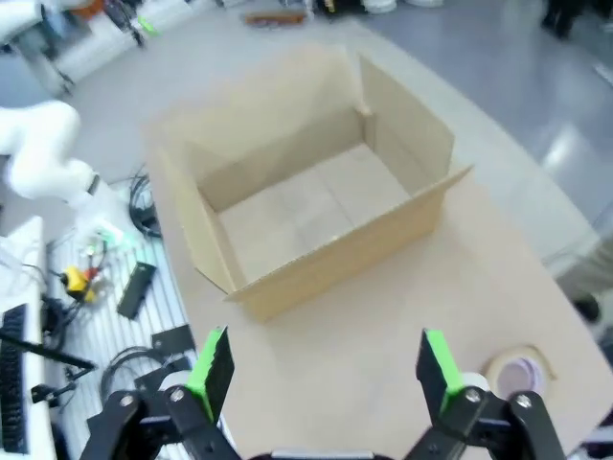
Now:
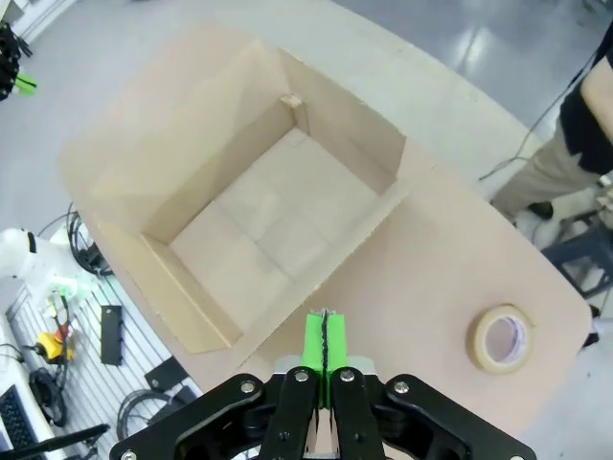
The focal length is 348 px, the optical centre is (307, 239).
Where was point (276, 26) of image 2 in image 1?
hidden
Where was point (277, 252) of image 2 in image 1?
[315, 242]
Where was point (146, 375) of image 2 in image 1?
[153, 335]
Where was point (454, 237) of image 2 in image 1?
[490, 270]
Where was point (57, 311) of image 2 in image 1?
[95, 254]
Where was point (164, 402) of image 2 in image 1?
[158, 366]
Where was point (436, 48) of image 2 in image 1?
[520, 134]
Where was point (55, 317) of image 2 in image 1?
[90, 256]
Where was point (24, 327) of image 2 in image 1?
[58, 260]
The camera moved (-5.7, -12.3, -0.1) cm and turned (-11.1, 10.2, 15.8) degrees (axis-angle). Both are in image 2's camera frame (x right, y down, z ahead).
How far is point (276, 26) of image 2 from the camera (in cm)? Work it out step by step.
Same point in image 1: hidden, so can't triangulate
Estimated depth ≈ 190.7 cm
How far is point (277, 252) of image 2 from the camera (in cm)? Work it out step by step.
Same point in image 1: (315, 242)
Lens distortion: small
With the camera's turn undone = (315, 242) rotated by (11.1, -10.2, -15.8) degrees = (244, 180)
Parallax in y = 180 − 252 = -72 px
Pixels from centre = 180 − 239 = -59 px
Depth = (focal length × move down − pixels from centre × move ahead) ÷ parallax = (348 × (-12.3) − (-59) × (-0.1)) ÷ (-72) = (-4280.4 − 5.9) ÷ (-72) = -4286.3 ÷ (-72) = 59.5 cm
